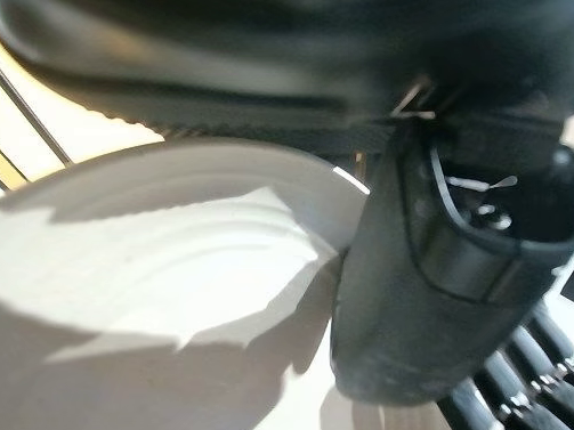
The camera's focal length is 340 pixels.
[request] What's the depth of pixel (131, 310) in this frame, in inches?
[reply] 4.6 inches.
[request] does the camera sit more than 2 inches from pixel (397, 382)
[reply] Yes.
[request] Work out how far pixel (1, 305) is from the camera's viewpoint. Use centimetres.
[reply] 9.8 centimetres.
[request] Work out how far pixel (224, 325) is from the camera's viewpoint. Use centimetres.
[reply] 12.0 centimetres.
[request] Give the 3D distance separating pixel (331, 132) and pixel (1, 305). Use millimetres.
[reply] 96 millimetres.
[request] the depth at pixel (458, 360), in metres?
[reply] 0.062 metres.
